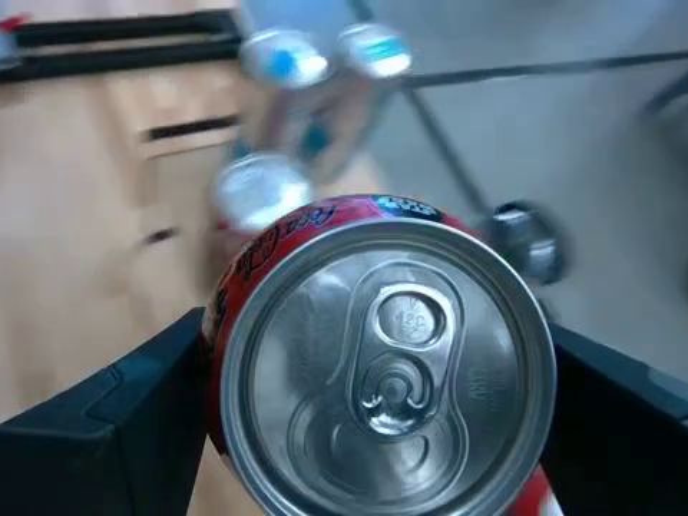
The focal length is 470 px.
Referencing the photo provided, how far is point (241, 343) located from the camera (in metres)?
0.071

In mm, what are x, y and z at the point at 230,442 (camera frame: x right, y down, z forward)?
(-17, 27, 68)

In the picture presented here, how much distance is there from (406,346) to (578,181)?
2.378m

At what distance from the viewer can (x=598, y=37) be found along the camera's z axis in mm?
2832

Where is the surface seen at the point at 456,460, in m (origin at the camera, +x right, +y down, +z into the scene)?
(0.017, 0.031, 0.072)

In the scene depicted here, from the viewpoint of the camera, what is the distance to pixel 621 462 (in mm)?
70

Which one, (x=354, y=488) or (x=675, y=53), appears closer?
(x=354, y=488)

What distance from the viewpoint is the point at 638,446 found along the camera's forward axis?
0.067 m

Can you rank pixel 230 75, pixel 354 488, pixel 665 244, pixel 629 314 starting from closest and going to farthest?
1. pixel 354 488
2. pixel 230 75
3. pixel 629 314
4. pixel 665 244

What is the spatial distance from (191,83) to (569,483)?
65.9 centimetres

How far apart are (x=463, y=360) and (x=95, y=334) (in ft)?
1.518

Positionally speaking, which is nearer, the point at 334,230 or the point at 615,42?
the point at 334,230

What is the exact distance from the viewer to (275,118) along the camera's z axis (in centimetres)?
31.8

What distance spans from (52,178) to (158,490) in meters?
0.539

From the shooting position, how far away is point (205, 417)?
3.48 inches

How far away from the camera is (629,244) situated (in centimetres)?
207.8

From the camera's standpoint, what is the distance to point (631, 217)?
7.111ft
